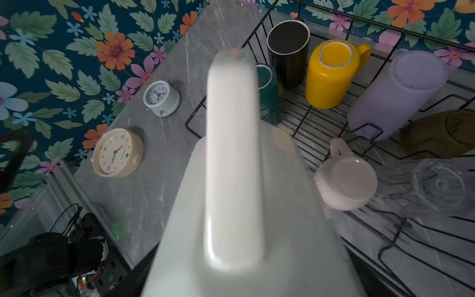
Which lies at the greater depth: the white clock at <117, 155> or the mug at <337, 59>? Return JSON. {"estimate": "white clock"}
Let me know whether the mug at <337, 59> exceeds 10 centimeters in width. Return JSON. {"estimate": false}
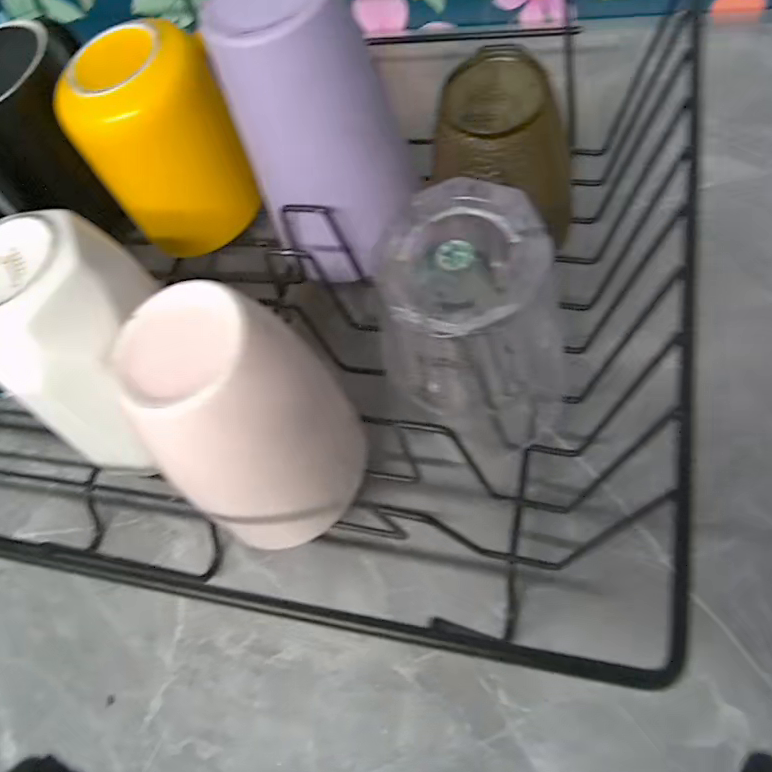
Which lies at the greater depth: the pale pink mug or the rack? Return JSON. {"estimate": "rack"}
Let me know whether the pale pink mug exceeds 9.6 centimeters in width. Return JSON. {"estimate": false}
